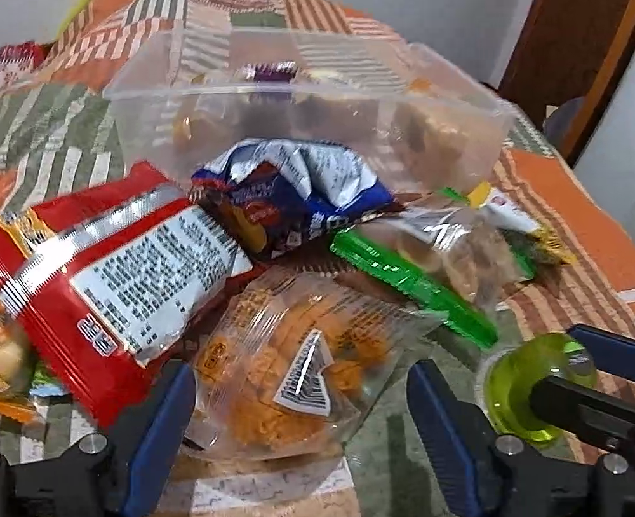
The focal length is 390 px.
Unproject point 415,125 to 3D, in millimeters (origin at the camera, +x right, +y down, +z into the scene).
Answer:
(60, -81, 225)

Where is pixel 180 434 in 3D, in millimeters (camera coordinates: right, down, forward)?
(-36, 46, 91)

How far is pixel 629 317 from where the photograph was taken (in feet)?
0.678

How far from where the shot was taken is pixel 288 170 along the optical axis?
171 millimetres

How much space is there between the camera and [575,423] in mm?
104

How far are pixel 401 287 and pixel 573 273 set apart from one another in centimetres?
15.8

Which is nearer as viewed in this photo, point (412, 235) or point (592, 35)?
point (412, 235)

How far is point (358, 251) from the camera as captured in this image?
168 millimetres

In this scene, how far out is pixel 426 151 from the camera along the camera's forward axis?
0.792 feet

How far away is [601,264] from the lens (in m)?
0.247

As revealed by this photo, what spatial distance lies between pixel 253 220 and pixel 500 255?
121mm

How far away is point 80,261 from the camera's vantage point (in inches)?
4.54

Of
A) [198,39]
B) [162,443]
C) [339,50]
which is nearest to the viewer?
[162,443]

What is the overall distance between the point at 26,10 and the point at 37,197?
57.04 inches

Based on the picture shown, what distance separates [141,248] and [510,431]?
16.1 centimetres

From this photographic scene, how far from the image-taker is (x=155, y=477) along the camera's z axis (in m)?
0.072

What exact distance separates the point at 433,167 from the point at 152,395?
22.6 centimetres

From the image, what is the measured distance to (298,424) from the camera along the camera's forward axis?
0.358 ft

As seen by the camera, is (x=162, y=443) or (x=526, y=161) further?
(x=526, y=161)

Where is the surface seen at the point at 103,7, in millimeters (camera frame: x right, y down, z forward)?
(-413, -496, 565)

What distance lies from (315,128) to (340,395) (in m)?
0.152

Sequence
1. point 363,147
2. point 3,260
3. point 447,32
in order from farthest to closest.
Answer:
point 447,32, point 363,147, point 3,260

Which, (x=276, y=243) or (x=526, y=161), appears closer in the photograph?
(x=276, y=243)
